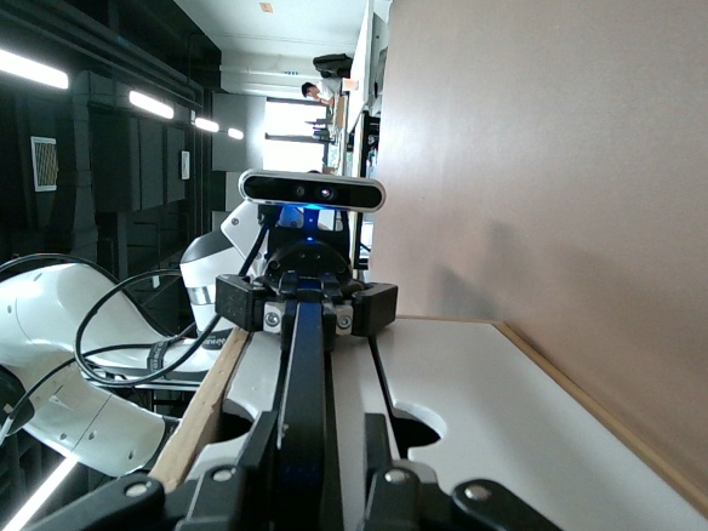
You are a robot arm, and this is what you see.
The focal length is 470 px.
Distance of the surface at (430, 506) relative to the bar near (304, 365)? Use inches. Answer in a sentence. It comes to 3.3 inches.
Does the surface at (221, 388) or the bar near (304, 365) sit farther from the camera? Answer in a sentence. The surface at (221, 388) is the more distant one.
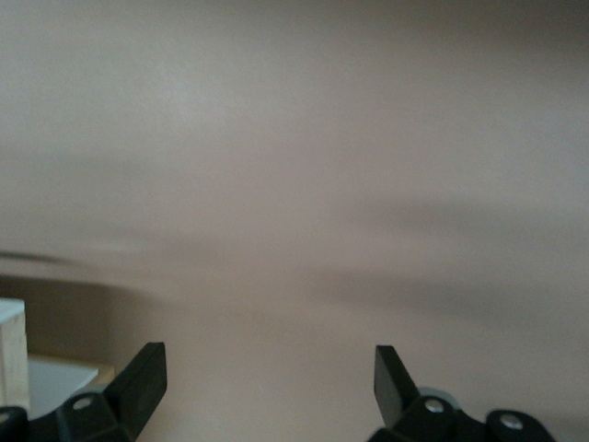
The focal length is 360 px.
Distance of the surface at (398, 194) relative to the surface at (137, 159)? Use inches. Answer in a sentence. It comes to 11.5 inches.
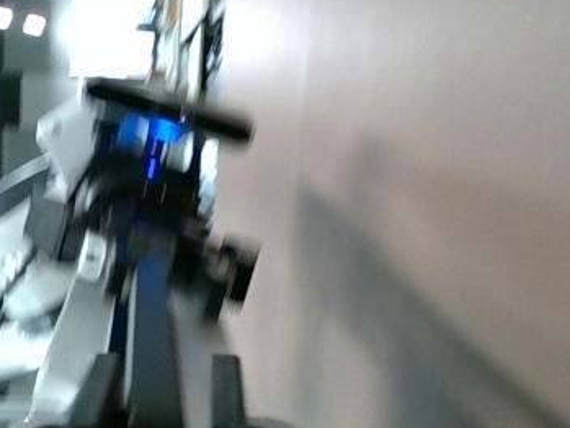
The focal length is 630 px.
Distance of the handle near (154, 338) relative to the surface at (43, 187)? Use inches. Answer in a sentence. It comes to 9.4 inches.
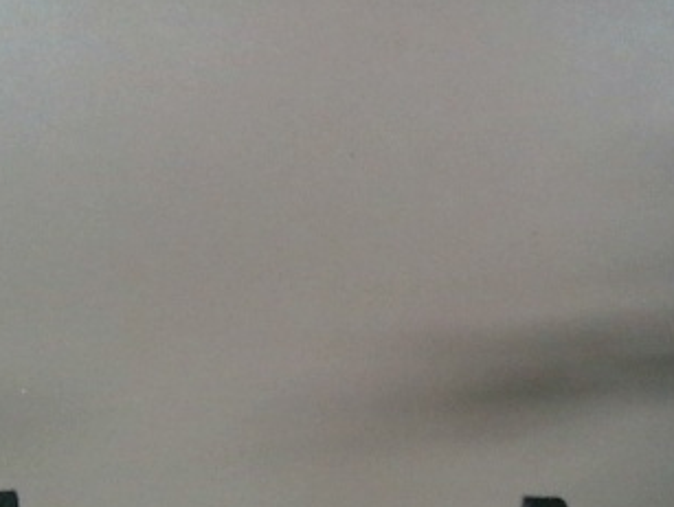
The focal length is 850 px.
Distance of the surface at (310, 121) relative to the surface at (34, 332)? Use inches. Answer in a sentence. It comes to 9.1 inches.
